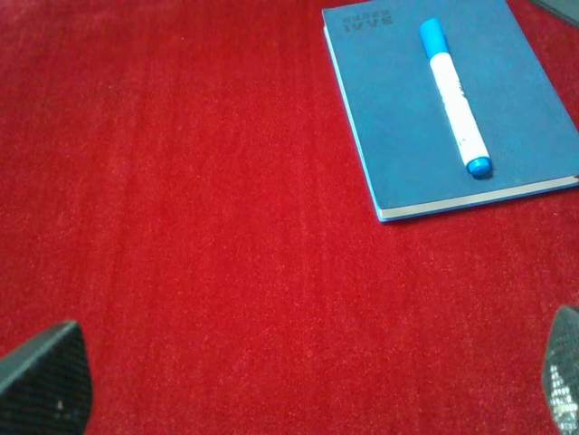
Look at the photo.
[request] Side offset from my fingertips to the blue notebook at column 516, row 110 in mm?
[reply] My estimate is 161 millimetres right.
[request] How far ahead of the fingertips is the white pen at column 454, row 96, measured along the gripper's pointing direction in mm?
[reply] Roughly 300 millimetres.
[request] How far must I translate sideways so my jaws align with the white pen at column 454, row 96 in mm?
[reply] 114 millimetres right, roughly.
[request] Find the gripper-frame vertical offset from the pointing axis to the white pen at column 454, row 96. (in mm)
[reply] That's 2 millimetres up, gripper frame.
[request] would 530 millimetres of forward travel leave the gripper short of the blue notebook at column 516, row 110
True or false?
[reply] False
